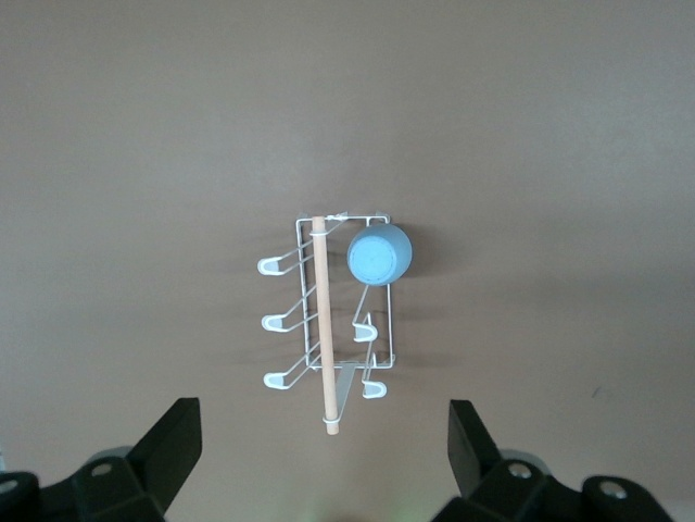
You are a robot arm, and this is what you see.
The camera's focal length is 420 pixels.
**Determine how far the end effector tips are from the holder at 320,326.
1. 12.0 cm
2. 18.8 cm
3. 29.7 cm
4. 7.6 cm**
3.

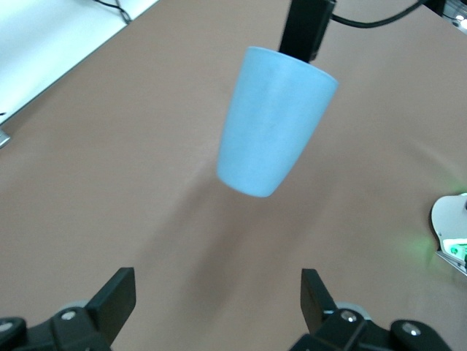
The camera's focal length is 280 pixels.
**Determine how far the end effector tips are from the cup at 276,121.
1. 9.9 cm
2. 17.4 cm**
2.

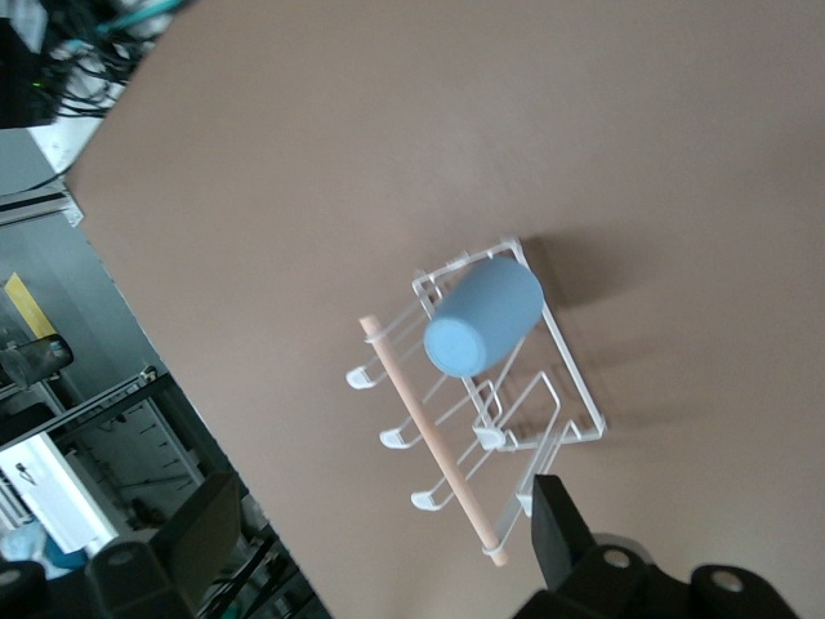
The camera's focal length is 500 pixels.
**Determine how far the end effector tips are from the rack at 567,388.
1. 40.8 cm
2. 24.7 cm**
1.

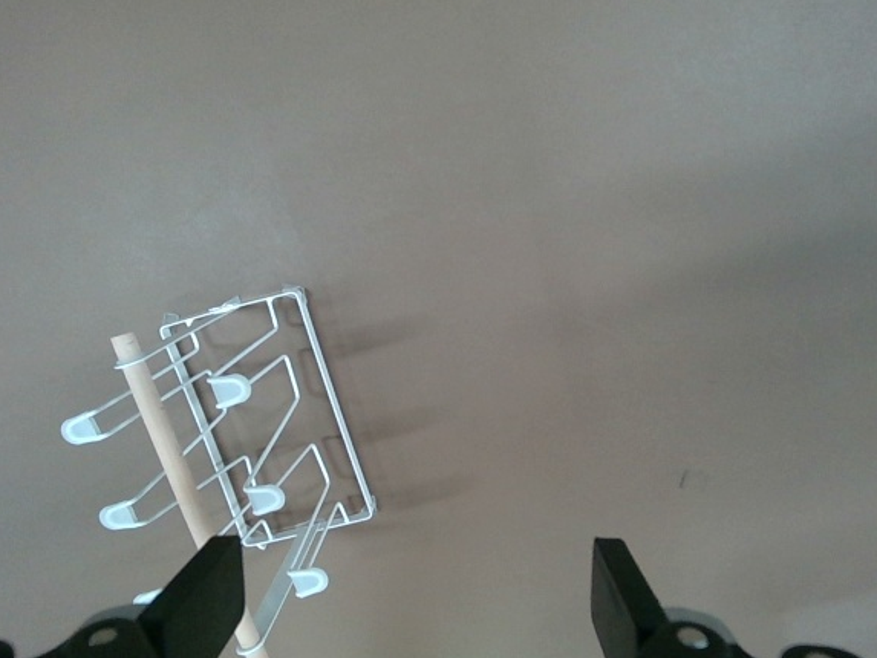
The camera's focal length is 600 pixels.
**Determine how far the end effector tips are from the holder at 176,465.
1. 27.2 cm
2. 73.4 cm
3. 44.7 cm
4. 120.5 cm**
1.

